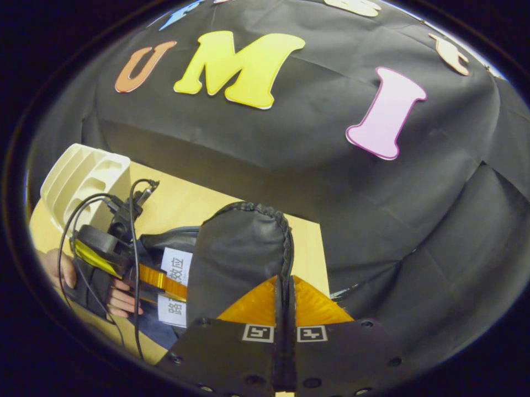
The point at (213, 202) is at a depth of 64cm.
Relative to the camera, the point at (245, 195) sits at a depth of 66cm.
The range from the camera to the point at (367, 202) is 54cm.
